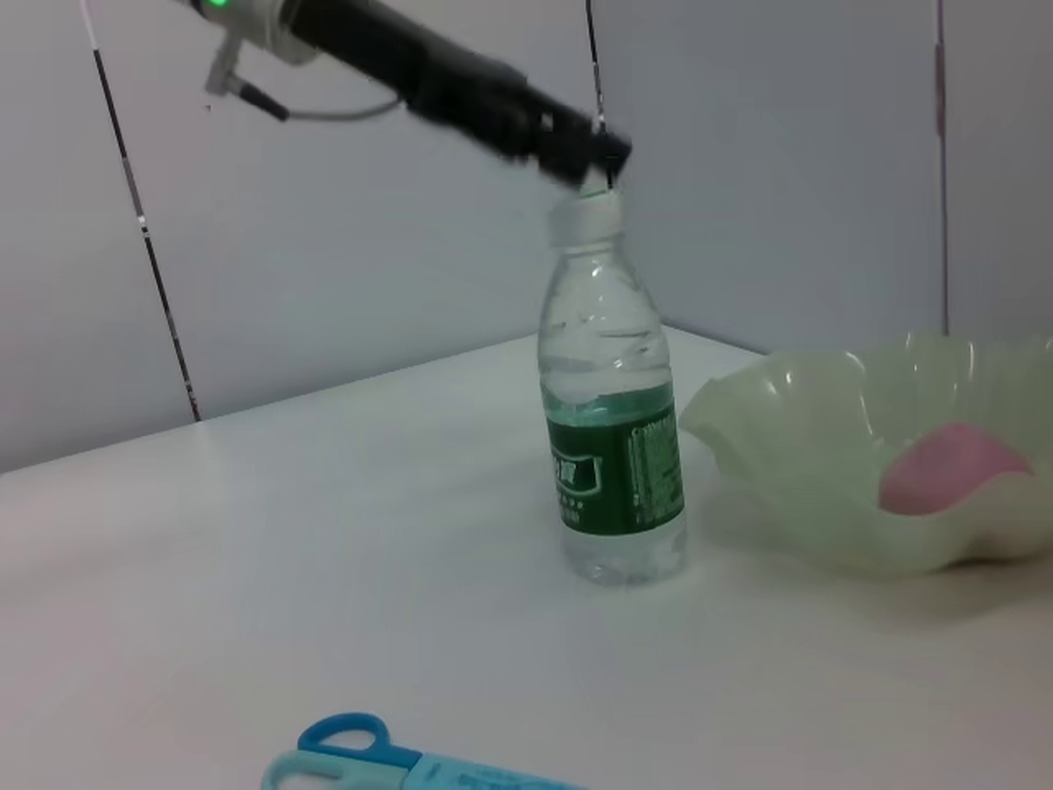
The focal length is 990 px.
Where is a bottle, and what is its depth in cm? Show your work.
Position in the image: (601, 341)
Edge pixels: (583, 197), (631, 582)
Size in the image = √((631 − 583)² + (582 − 197)²) = 388 px
Real size ≈ 17.7 cm
Distance from the camera = focal length × real size ÷ size in the image = 990 × 17.7 ÷ 388 = 45.2 cm
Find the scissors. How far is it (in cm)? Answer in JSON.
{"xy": [323, 761], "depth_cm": 36.5}
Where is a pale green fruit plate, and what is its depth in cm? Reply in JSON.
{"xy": [810, 428], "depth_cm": 55.5}
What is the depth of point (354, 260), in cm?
85.6
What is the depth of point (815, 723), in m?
0.36
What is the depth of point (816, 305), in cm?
70.3
